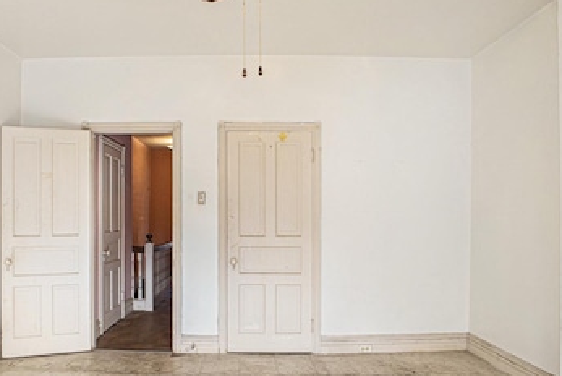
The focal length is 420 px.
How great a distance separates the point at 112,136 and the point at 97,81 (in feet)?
3.60

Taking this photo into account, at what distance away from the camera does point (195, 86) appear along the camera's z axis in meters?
4.28

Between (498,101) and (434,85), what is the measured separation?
0.66 metres

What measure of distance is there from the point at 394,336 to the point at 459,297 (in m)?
0.78

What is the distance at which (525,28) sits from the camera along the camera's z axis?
3.76 metres

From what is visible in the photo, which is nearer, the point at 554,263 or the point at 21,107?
the point at 554,263

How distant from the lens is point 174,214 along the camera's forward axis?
418 centimetres

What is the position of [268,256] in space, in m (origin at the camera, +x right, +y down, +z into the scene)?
(-0.15, 0.72, 4.17)

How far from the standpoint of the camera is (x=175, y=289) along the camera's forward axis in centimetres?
404

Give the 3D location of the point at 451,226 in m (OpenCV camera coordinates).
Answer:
(1.72, 0.42, 4.40)

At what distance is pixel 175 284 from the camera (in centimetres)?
403

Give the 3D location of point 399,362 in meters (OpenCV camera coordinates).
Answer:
(1.11, 1.68, 3.91)

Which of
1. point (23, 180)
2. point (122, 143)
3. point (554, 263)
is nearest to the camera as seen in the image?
point (554, 263)

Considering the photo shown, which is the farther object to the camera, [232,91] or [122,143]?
[122,143]

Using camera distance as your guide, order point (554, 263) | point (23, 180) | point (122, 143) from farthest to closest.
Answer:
point (122, 143), point (23, 180), point (554, 263)

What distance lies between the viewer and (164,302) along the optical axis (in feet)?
22.0

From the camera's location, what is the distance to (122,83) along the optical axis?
4.26 m

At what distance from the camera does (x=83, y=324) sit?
392 cm

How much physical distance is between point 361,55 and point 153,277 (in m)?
4.40

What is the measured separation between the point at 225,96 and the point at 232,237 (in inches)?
56.0

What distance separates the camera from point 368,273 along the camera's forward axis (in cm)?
425

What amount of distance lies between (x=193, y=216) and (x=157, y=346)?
1469 millimetres

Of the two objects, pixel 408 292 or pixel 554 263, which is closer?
pixel 554 263
